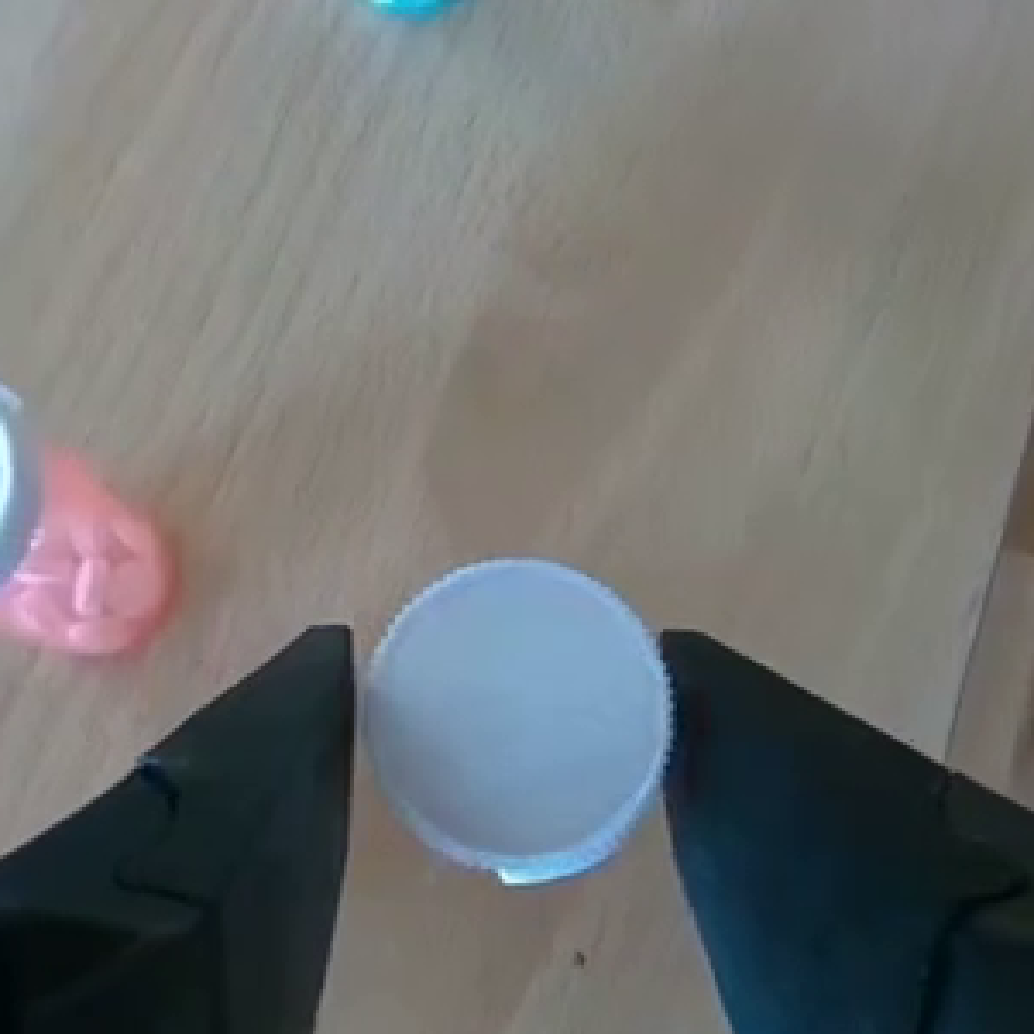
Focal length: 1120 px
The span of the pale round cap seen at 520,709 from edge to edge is 1.0 inches.
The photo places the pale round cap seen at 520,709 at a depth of 3.5 inches.
